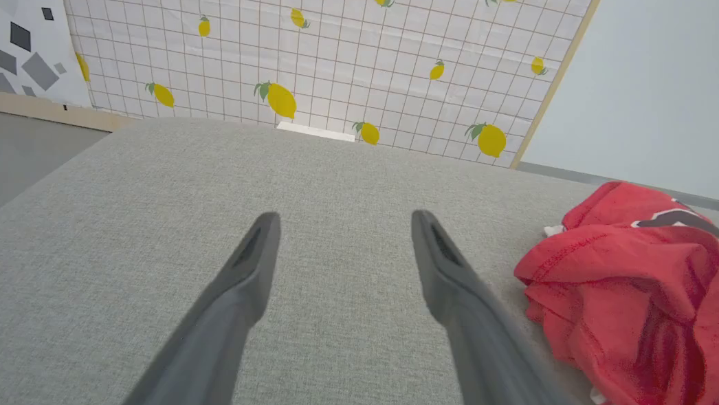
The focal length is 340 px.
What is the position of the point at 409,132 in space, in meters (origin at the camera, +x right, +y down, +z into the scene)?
(0.137, -0.197, 0.939)

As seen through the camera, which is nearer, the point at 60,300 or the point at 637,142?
the point at 60,300

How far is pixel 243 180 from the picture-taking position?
31.2cm

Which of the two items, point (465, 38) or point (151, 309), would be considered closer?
point (151, 309)

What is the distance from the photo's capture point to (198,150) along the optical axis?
35.0 centimetres

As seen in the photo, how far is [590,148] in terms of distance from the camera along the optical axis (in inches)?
45.06

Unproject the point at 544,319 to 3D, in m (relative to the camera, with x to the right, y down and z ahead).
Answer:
(0.120, 0.076, 0.225)

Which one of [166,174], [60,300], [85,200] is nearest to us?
[60,300]

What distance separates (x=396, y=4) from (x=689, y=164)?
3.785ft

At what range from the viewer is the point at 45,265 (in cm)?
20.8

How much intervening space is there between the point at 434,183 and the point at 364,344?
0.213 m

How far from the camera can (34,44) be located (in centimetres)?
80.4

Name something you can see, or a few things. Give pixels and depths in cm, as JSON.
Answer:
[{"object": "pale wall", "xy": [683, 66], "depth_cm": 98.3}, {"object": "lemon-print grid backdrop", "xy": [319, 45], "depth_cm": 80.9}]

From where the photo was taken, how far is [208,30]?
31.03 inches

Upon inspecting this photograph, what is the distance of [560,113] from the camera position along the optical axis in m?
1.076

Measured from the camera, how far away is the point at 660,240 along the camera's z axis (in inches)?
8.37

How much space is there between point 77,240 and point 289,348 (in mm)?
182

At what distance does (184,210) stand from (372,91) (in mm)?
699
